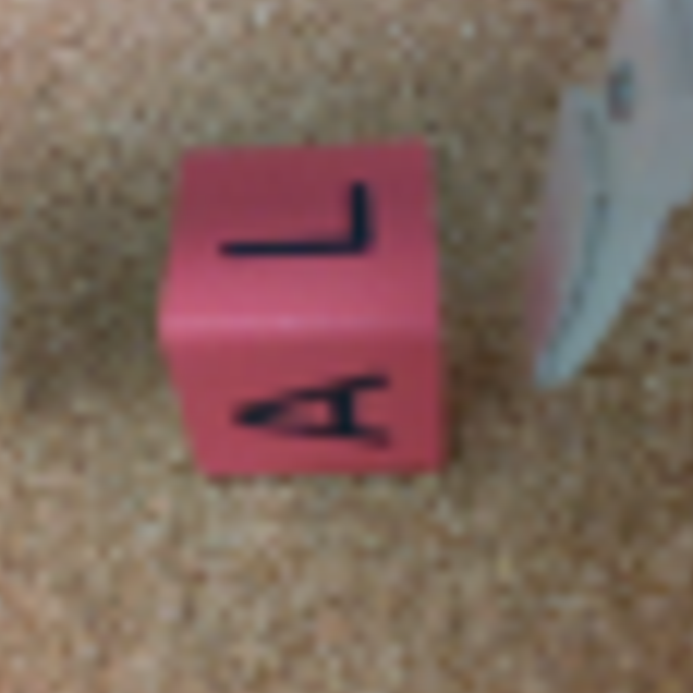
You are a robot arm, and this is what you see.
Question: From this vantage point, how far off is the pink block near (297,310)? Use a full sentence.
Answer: The z-distance from the camera to the pink block near (297,310) is 170mm.

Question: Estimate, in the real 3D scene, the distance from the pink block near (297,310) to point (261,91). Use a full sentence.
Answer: The segment joining the pink block near (297,310) and point (261,91) has a length of 79mm.

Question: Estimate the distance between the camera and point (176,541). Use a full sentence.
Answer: The picture puts point (176,541) at a depth of 187mm.

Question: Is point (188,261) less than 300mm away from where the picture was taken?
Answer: Yes.

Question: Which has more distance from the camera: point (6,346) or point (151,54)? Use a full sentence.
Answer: For point (151,54) versus point (6,346), the deeper object is point (151,54).

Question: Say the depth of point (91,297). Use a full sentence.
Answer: The distance between the lens and point (91,297) is 211mm.

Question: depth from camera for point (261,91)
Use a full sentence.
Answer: The camera is separated from point (261,91) by 236mm.

